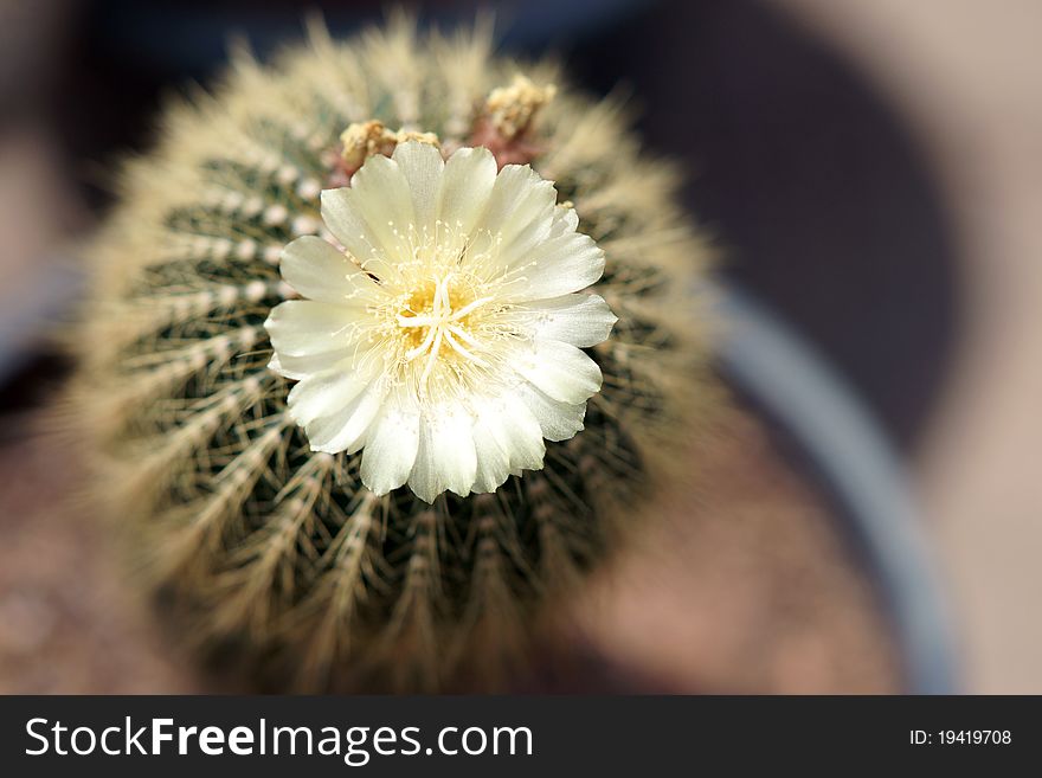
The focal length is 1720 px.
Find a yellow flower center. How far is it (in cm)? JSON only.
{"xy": [439, 325], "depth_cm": 24.2}
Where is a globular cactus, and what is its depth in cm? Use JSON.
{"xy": [230, 402], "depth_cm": 27.3}
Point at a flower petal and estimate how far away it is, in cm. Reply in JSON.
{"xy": [373, 216], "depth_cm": 24.0}
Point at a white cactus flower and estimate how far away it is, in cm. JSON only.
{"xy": [439, 322], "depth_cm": 24.2}
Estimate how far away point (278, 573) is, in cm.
28.9
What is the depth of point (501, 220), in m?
0.243
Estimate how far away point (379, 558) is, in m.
0.278
